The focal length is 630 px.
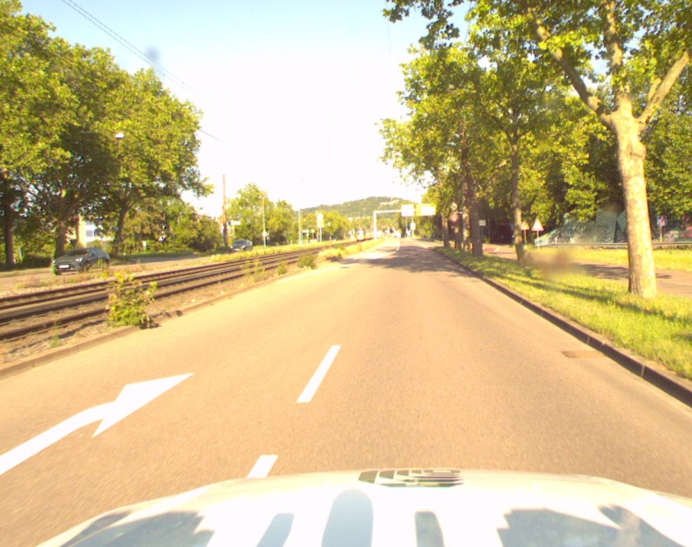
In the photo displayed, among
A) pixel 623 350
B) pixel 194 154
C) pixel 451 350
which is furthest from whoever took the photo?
pixel 194 154

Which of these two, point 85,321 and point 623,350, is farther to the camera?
point 85,321

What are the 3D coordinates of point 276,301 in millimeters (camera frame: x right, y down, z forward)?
(-1555, 629, 15131)

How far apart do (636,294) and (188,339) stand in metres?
8.14

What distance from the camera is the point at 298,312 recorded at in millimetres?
13045

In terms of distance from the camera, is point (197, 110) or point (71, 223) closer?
point (71, 223)

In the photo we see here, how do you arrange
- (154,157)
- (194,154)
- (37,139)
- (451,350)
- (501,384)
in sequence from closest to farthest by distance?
(501,384), (451,350), (37,139), (154,157), (194,154)

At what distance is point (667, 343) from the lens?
6871mm

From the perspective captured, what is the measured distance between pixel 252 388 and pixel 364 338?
3.19 m

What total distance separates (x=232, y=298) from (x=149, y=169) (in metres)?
42.8

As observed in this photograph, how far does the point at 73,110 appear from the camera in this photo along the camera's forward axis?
132 ft

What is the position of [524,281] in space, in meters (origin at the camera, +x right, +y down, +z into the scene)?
(4.96, 0.20, 16.81)

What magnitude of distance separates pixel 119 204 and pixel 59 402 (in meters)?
61.1

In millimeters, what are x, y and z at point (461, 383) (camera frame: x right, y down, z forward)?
(1216, 1107, 6412)

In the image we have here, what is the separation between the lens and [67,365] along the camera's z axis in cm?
804

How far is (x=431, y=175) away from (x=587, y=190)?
609 inches

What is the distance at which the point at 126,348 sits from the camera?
9.10m

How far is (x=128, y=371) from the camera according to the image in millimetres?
7623

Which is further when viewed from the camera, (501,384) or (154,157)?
(154,157)

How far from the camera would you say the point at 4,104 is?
124 ft

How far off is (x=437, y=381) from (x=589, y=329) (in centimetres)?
354

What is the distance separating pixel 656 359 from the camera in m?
6.59

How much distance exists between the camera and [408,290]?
1733 cm
